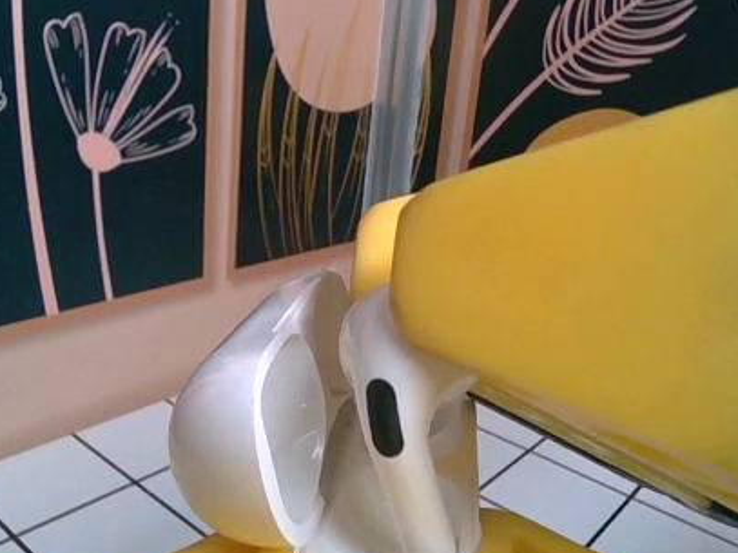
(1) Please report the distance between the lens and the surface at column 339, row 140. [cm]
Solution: 84.2 cm
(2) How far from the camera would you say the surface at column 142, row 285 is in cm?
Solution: 66.8 cm
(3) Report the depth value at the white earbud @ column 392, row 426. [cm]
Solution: 7.1 cm
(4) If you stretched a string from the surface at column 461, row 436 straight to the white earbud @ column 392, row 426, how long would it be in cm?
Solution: 2.4 cm
